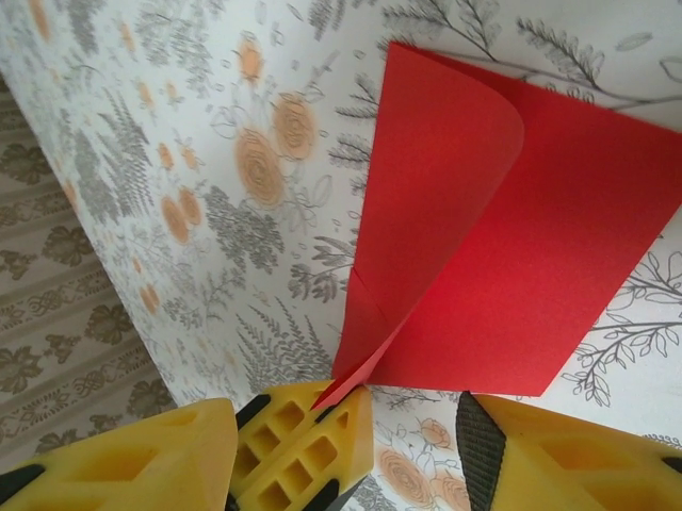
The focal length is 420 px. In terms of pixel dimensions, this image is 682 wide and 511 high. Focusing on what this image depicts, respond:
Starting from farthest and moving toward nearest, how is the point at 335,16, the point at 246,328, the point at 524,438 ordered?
the point at 246,328 → the point at 335,16 → the point at 524,438

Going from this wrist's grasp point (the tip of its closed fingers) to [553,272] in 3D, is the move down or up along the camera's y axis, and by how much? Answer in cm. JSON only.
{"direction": "up", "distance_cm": 3.0}

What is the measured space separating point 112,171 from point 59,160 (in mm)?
210

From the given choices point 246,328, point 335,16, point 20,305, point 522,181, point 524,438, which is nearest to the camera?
point 524,438

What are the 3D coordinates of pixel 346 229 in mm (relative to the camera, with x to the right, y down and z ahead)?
(1, -12, 190)

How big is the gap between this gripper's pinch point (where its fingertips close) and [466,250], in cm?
7.3

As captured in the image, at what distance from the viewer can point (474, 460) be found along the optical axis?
0.08 meters

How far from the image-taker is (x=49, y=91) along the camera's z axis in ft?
1.47

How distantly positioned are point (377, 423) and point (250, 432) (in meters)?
0.10

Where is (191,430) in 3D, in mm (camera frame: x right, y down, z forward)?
(-27, 31, 73)

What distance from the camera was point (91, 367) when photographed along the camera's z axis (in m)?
0.64

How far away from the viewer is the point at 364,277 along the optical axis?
0.624 ft

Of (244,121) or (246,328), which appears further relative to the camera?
(246,328)

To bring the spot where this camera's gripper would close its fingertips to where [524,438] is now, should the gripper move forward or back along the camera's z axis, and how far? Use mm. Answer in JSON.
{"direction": "back", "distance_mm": 24}

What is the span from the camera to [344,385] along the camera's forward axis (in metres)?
0.17

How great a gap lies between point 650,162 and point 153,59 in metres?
0.27

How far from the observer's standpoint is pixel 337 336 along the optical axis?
23.2 centimetres

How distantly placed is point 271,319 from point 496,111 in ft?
0.68

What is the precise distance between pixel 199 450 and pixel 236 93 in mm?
182

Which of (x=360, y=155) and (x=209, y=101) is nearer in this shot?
(x=360, y=155)

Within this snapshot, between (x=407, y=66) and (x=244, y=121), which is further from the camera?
(x=244, y=121)

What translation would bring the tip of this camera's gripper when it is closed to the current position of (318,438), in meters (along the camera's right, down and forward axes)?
(-0.011, 0.035, 0.067)

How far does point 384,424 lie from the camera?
9.19 inches

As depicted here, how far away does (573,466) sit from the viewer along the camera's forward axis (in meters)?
0.07

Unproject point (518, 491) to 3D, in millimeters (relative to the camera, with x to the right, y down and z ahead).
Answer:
(27, 37, 64)

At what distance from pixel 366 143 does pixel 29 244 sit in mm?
670

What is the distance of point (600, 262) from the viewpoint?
0.12 meters
